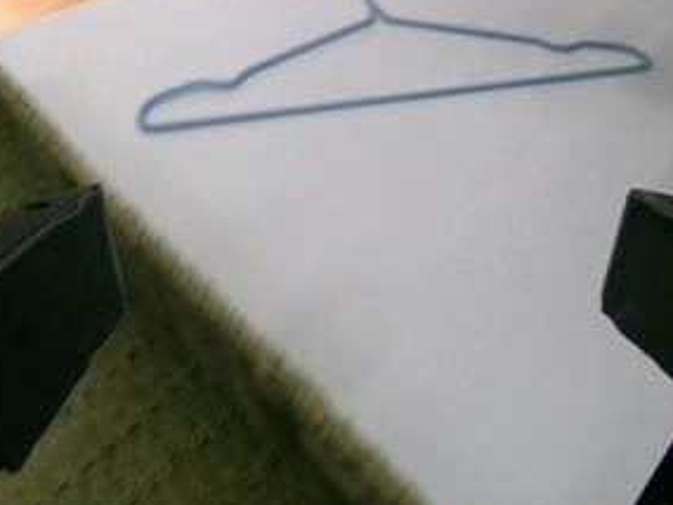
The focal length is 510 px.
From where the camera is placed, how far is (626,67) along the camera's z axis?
1.325ft

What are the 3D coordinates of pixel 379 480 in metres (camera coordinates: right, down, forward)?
(0.008, 0.044, 0.098)

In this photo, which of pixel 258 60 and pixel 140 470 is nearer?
pixel 140 470

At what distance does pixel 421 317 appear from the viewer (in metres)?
0.259

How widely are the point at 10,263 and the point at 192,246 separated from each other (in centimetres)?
21.4

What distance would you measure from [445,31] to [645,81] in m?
0.161

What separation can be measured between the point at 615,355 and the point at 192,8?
39.8 cm

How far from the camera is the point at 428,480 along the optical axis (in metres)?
0.212

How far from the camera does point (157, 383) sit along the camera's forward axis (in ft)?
0.741

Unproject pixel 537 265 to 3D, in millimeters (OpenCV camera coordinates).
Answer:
(111, 7, 284)

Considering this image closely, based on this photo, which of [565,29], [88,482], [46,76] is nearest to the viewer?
[88,482]

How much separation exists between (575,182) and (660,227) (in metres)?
0.269

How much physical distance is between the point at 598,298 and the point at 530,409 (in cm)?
8.0

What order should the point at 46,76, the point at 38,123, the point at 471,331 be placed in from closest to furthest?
1. the point at 38,123
2. the point at 471,331
3. the point at 46,76

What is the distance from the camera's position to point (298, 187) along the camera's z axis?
0.307 metres

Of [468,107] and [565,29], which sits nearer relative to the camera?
[468,107]

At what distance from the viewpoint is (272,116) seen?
1.130 ft

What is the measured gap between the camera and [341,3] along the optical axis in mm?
438

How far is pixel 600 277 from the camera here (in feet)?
0.927

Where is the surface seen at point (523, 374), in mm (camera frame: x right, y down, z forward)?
(89, 58, 244)

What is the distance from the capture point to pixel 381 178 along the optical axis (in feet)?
1.038

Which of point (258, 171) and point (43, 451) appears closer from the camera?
point (43, 451)

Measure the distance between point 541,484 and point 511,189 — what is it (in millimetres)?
173
